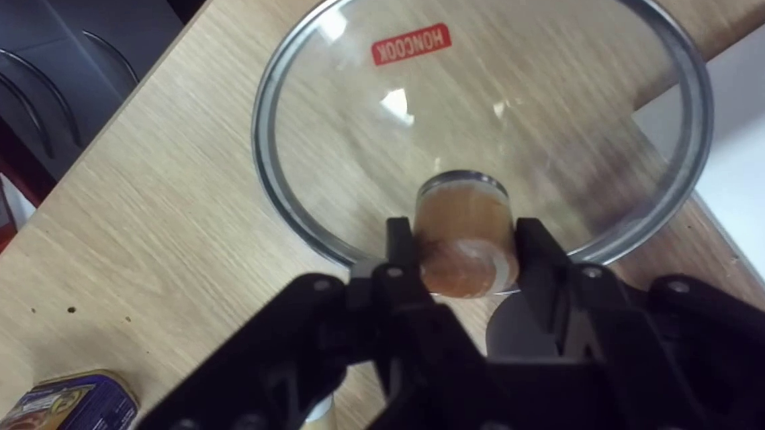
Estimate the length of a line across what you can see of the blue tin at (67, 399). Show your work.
Physical size: about 9.0 cm
Edge pixels: (19, 399), (136, 399)
Apparent size = 136 - 19 = 117 px
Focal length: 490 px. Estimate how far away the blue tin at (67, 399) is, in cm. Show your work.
Distance from the camera = focal length * physical size / apparent size = 490 * 9.0 / 117 = 37.7 cm
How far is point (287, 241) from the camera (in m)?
0.309
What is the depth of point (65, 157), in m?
0.649
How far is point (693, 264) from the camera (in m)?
0.268
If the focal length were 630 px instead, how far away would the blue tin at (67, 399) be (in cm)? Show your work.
Distance from the camera = focal length * physical size / apparent size = 630 * 9.0 / 117 = 48.5 cm
